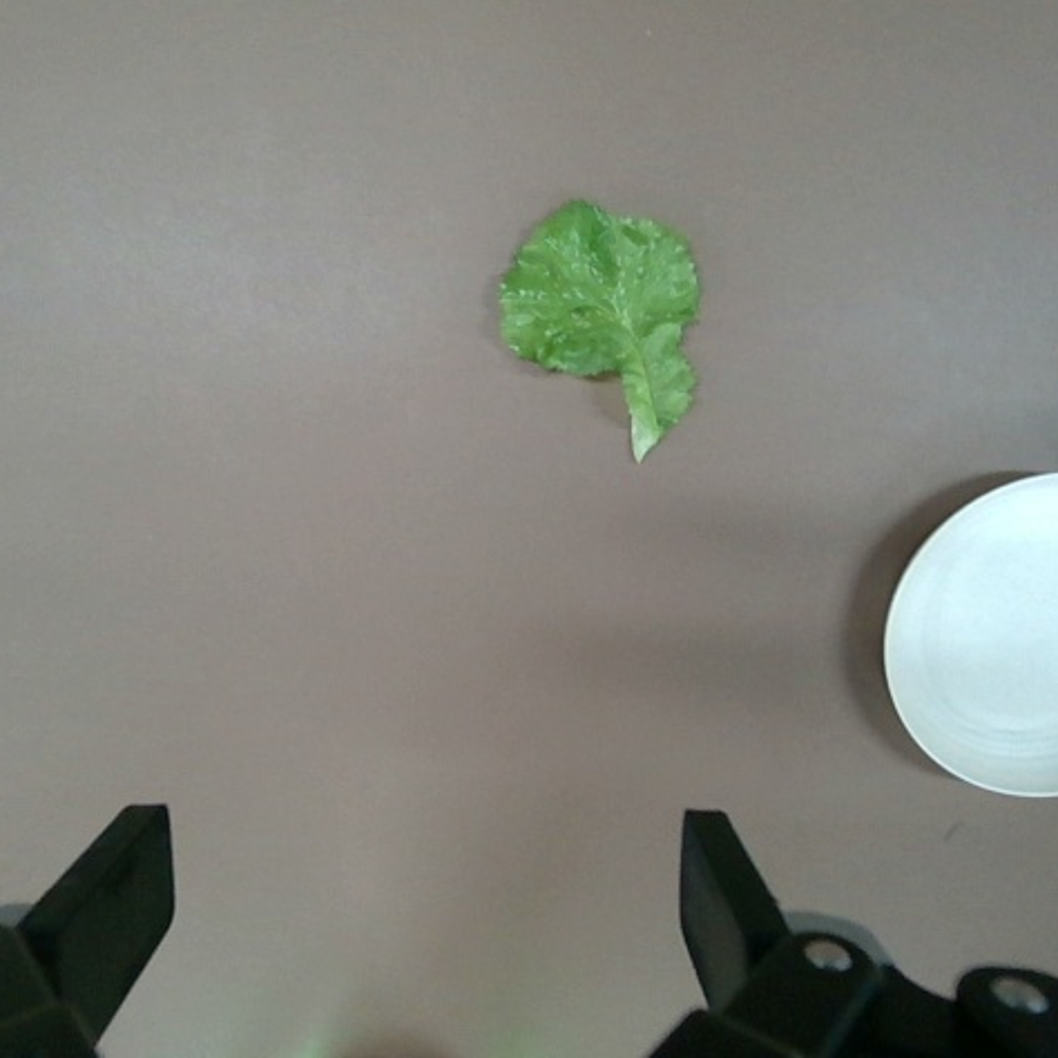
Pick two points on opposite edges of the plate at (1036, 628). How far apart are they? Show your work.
Real size ≈ 21.9 cm
Edge pixels: (1035, 478), (1035, 795)
Apparent size = 795 − 478 = 317 px
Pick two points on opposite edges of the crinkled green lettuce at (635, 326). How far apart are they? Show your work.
Real size ≈ 14.5 cm
Edge pixels: (531, 236), (696, 380)
Apparent size = √((696 − 531)² + (380 − 236)²) = 219 px
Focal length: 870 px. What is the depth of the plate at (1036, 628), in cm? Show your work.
Distance from the camera = focal length × real size ÷ apparent size = 870 × 21.9 ÷ 317 = 60.1 cm
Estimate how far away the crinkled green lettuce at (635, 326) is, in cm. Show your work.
Distance from the camera = focal length × real size ÷ apparent size = 870 × 14.5 ÷ 219 = 57.6 cm
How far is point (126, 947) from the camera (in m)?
0.13
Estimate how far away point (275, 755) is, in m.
0.63
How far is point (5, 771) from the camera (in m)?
0.64
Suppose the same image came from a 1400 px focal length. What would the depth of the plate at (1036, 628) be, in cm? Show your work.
Distance from the camera = focal length × real size ÷ apparent size = 1400 × 21.9 ÷ 317 = 96.7 cm
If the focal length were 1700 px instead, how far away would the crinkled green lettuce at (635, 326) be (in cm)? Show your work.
Distance from the camera = focal length × real size ÷ apparent size = 1700 × 14.5 ÷ 219 = 112.6 cm
